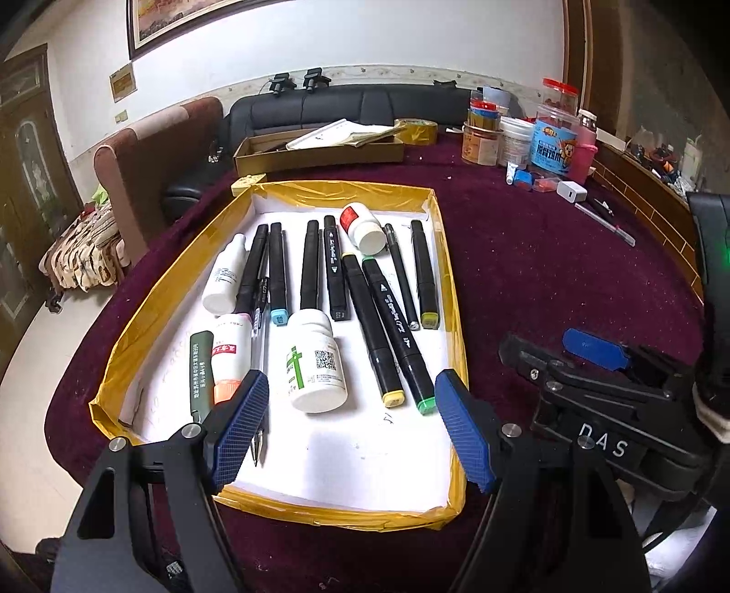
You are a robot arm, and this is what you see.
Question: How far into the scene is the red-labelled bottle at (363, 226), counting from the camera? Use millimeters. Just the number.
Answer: 258

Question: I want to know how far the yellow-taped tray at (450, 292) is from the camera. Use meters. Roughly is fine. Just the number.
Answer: 0.18

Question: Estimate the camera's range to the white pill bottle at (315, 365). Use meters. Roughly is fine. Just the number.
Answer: 0.15

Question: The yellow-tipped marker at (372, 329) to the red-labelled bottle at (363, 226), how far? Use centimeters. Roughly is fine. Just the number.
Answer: 11

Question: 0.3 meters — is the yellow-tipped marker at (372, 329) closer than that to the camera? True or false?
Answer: true

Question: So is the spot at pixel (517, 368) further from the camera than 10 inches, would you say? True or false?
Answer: false

